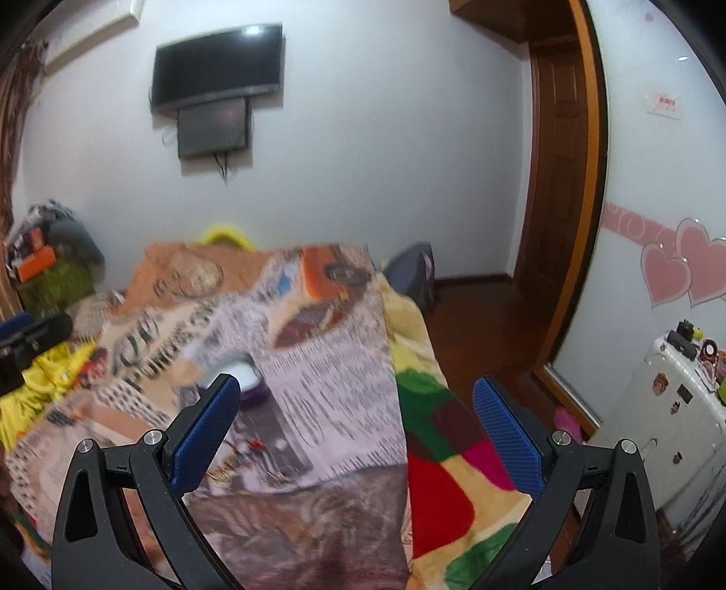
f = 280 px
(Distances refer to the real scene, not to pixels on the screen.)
A straight line from the spot at 293,185 to the spot at 389,216 would be 61 cm long.
The spot at 478,106 appears at a camera distance of 141 cm.
From the viewpoint of this photo, the spot at 336,499 is 22 cm away.
